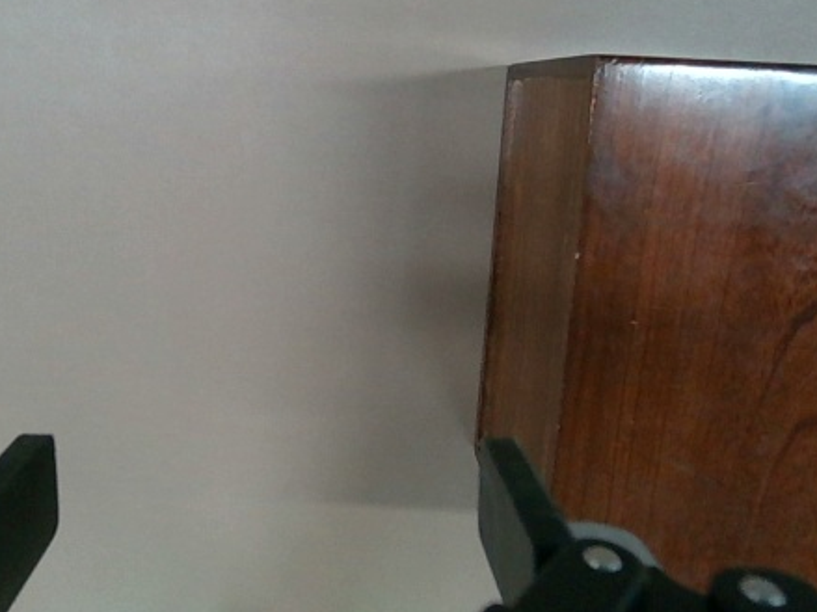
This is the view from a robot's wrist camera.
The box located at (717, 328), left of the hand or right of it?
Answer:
Right, no doubt.
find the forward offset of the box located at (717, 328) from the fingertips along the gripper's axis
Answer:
The box located at (717, 328) is 10 in ahead.
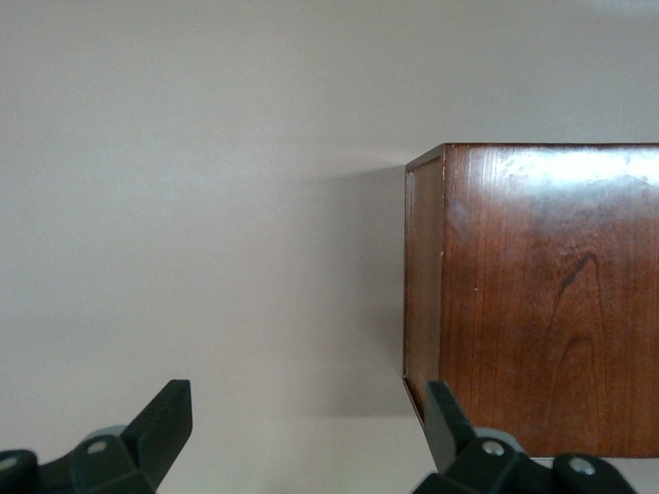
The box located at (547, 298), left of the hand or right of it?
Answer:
Right, no doubt.
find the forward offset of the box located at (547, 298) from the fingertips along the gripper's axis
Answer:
The box located at (547, 298) is 10 in ahead.
